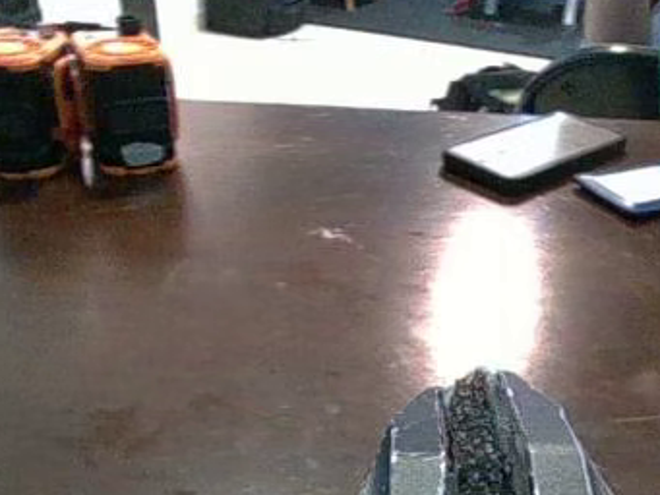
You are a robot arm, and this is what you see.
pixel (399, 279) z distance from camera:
18.4 inches.
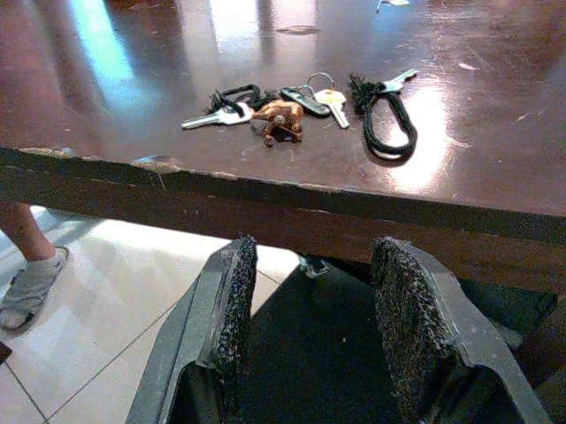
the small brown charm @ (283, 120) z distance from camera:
8.8 inches.
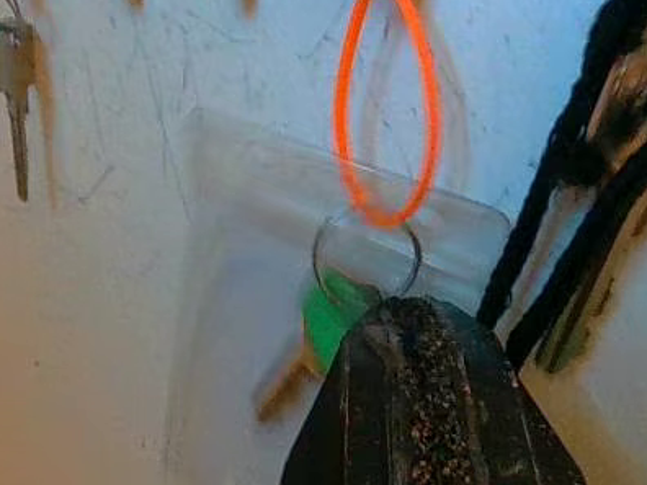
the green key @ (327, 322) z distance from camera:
5.0 inches.
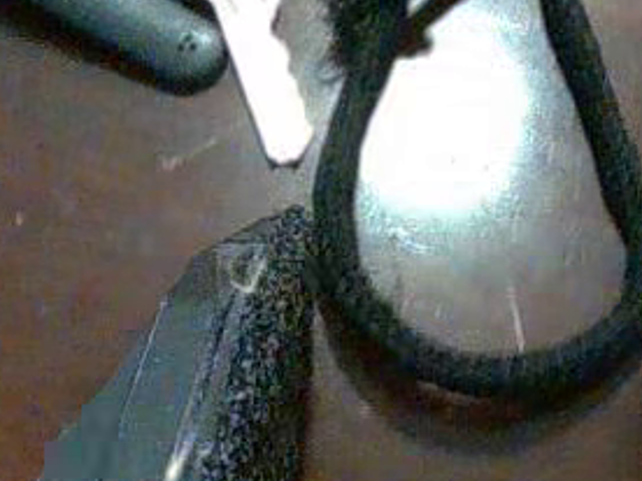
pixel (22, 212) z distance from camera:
4.9 inches.
